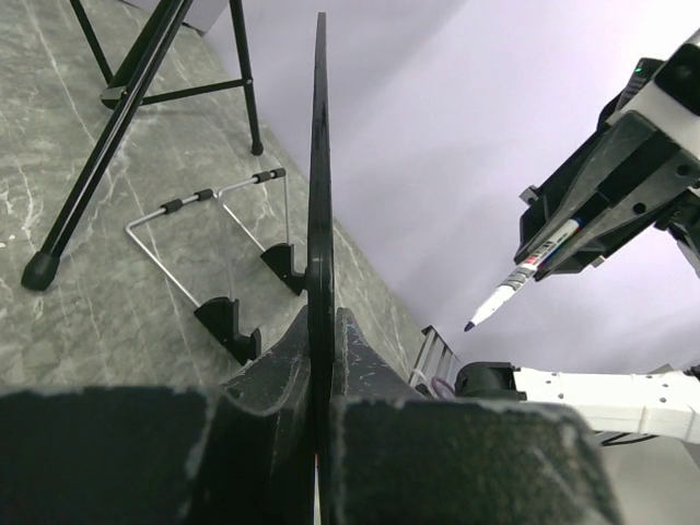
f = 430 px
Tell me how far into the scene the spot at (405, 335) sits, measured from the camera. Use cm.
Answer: 73
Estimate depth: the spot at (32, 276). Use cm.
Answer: 29
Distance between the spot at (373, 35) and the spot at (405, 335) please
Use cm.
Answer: 51
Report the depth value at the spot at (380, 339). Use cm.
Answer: 65
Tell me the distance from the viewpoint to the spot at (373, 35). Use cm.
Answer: 72
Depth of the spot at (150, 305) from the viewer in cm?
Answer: 37
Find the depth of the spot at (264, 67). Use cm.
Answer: 79
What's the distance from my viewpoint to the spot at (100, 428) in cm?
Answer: 3
